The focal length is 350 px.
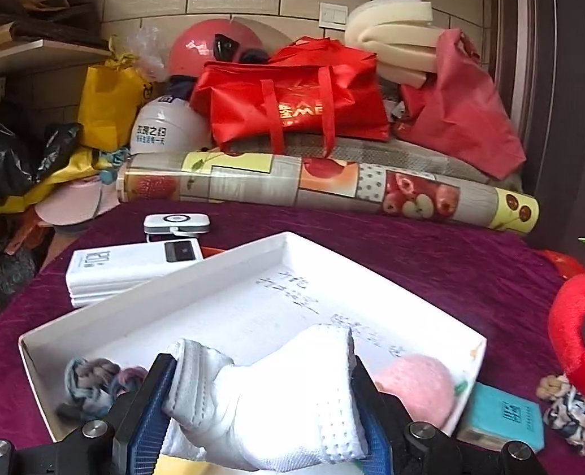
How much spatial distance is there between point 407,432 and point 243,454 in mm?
55

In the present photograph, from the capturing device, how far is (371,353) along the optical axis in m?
0.292

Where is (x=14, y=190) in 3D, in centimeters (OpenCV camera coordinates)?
(-68.3, -14.4, 66.6)

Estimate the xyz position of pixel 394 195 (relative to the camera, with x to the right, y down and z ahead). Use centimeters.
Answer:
(19.1, -8.1, 63.6)

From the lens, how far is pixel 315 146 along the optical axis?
69.0cm

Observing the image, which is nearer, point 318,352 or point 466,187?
point 318,352

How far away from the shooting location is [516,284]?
0.470 metres

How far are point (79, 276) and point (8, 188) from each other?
2.076 ft

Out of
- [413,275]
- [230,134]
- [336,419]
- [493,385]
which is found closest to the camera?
[336,419]

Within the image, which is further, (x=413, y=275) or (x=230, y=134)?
(x=230, y=134)

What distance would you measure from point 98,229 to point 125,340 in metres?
0.280

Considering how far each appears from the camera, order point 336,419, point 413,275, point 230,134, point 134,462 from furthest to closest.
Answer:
point 230,134 > point 413,275 > point 336,419 > point 134,462

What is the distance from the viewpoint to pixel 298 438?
0.089 metres

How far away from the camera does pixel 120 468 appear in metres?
0.058

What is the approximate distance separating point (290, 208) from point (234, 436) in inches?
21.43

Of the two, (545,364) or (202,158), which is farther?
(202,158)

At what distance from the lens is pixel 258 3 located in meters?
0.869

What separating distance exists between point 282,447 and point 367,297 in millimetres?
269

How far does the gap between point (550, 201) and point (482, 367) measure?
2.369ft

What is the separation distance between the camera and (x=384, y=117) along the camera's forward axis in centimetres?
74.6

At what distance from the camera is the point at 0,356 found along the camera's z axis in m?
0.211

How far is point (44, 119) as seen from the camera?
2.764ft

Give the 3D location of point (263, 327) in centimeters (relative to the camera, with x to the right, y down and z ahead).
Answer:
(-2.6, 8.0, 30.3)
